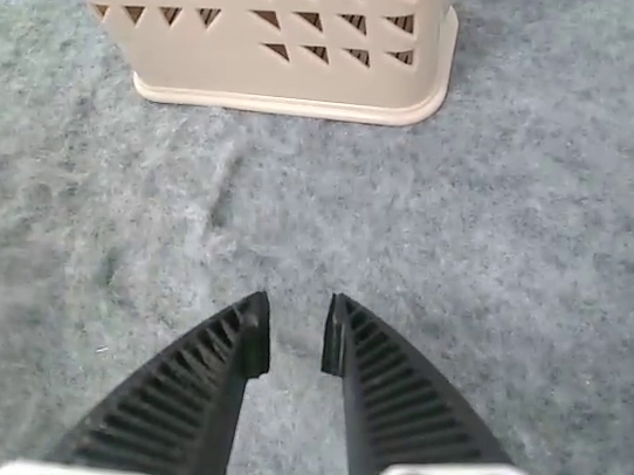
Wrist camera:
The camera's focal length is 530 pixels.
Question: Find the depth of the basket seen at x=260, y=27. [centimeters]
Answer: 18.8 cm

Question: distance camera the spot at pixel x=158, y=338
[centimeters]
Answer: 18.7 cm

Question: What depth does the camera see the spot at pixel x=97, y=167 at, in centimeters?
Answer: 22.6 cm

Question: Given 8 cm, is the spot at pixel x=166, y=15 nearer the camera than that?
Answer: no

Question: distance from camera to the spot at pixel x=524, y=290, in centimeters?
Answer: 17.6 cm

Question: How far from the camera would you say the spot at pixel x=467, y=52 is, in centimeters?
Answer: 22.4 cm

